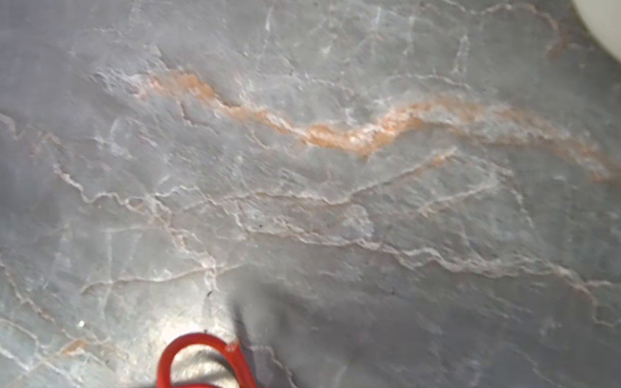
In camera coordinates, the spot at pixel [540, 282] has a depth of 4.6in.
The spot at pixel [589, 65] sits 4.6in from the camera.
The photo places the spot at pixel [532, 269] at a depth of 4.6in.
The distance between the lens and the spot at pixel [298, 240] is 4.9in.
